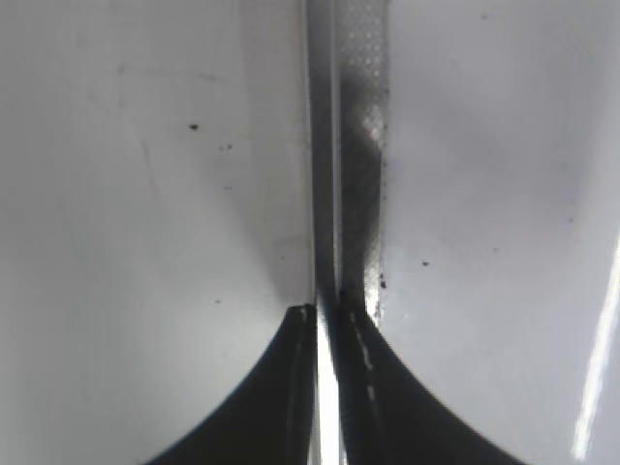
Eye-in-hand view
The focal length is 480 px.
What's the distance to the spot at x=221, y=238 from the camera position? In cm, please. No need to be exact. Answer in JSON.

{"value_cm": 12}

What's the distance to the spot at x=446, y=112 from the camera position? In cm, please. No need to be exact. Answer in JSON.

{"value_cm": 11}

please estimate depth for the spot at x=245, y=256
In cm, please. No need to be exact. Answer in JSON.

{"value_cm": 12}

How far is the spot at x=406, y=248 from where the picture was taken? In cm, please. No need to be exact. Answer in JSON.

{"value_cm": 12}

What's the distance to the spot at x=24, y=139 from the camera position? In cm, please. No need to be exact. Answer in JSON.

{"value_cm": 11}

